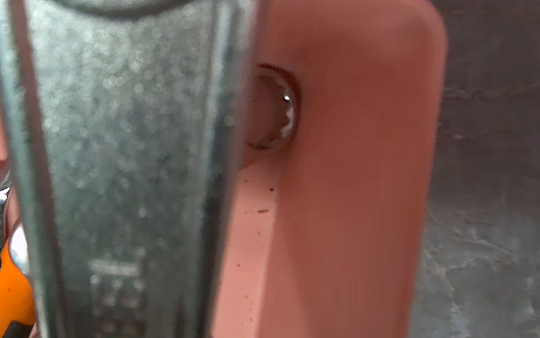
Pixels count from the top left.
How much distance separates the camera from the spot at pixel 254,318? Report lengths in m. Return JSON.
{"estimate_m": 0.194}
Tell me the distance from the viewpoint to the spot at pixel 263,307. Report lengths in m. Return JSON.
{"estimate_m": 0.194}
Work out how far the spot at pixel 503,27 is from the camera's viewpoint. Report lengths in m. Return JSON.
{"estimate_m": 0.218}
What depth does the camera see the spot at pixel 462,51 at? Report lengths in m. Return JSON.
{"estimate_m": 0.214}
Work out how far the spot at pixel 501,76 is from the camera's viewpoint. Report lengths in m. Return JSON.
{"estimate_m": 0.217}
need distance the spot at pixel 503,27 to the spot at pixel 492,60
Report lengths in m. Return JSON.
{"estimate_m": 0.014}
